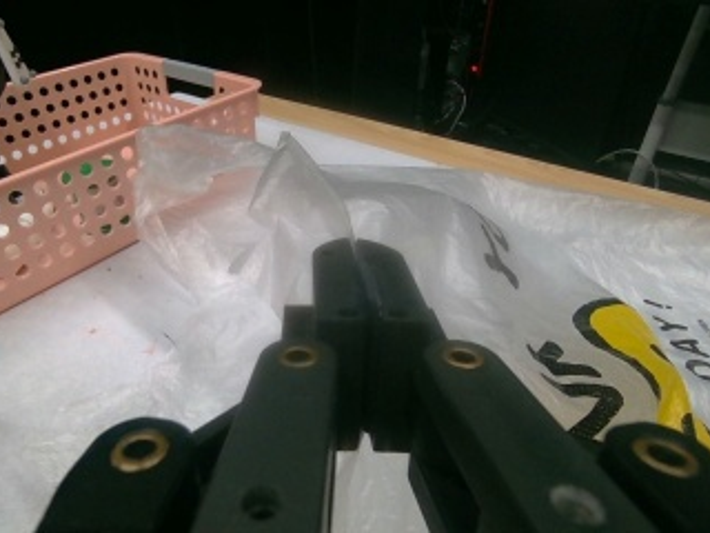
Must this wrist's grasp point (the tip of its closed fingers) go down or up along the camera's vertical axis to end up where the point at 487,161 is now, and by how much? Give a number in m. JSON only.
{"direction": "up", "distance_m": 0.110}

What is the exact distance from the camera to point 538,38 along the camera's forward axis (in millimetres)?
1651

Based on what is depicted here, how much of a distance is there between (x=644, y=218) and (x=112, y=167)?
0.355m

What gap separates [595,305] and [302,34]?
1.338 m

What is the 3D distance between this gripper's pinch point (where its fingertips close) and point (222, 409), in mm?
147

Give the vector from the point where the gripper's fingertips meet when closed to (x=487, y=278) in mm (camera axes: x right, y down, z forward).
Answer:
(79, -1, 183)

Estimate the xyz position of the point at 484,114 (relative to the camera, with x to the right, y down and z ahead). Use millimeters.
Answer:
(501, -593, 1929)

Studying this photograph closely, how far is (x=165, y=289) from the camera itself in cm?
30.3

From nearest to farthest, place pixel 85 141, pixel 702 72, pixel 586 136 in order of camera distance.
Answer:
pixel 85 141 → pixel 702 72 → pixel 586 136

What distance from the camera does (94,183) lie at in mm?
295

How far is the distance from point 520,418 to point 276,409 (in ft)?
0.100

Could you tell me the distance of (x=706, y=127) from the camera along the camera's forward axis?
54.21 inches

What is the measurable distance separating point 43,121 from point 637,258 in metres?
0.504

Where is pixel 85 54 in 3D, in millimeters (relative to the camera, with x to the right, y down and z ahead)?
(-577, -455, 980)

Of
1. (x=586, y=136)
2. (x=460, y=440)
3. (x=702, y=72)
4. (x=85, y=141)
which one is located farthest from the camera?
(x=586, y=136)

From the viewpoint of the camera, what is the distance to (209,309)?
0.932ft

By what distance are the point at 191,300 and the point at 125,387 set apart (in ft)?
0.227

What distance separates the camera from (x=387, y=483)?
0.202 meters

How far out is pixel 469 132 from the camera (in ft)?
6.270

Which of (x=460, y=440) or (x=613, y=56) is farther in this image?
(x=613, y=56)

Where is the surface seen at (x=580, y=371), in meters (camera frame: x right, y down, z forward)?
(0.112, 0.053, 0.250)

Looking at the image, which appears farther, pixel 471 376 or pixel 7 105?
pixel 7 105

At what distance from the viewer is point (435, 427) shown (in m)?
0.071

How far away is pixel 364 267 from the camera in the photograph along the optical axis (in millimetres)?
100

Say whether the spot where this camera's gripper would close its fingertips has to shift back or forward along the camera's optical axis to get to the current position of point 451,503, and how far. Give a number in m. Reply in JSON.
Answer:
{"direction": "back", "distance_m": 0.043}

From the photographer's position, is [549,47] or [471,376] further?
[549,47]

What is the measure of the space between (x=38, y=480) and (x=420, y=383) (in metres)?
0.208
